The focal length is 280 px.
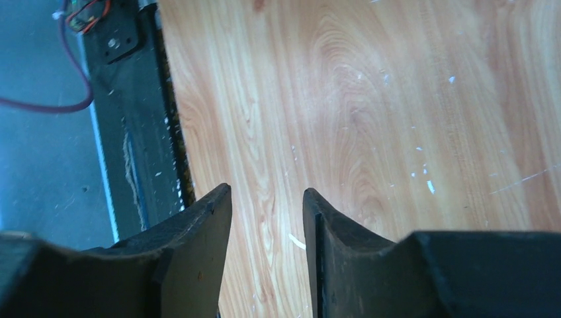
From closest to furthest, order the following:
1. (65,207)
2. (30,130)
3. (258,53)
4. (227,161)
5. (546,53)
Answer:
(546,53) → (258,53) → (227,161) → (65,207) → (30,130)

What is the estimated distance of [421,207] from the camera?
193mm

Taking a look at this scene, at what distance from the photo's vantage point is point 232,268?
27.4 centimetres

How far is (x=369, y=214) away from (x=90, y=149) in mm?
350

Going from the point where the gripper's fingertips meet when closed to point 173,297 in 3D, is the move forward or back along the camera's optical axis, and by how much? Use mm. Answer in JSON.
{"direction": "back", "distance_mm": 79}

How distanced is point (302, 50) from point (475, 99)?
0.125 m

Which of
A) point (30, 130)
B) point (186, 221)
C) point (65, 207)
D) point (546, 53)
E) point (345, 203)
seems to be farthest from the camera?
point (30, 130)

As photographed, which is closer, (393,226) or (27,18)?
(393,226)

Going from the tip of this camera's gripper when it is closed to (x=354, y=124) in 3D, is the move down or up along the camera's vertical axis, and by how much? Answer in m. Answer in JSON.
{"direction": "up", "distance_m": 0.042}

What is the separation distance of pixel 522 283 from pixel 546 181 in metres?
0.182

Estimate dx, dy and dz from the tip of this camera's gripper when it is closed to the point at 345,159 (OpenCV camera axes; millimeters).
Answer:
(57, -17, 66)

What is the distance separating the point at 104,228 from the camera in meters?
0.362

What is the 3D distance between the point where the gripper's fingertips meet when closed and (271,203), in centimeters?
10.1

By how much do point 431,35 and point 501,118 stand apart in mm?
67

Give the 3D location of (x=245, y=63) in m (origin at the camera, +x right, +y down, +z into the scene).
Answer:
(-0.028, -0.083, 0.250)

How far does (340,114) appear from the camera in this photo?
21.4cm

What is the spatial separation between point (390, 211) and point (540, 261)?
0.179 metres

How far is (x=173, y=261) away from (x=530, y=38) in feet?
0.702

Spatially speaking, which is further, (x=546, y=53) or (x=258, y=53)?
(x=258, y=53)

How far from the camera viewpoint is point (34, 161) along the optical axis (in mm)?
438

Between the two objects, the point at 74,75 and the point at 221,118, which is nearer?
the point at 221,118

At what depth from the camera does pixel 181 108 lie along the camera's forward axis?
0.289 metres

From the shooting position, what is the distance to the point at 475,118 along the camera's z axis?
0.574 feet

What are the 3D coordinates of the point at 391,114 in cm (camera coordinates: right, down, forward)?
(7.9, -3.0, 19.8)

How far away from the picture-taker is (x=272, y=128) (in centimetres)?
24.2

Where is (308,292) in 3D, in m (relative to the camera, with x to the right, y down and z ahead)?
(0.026, 0.113, 0.238)

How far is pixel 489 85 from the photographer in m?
0.171
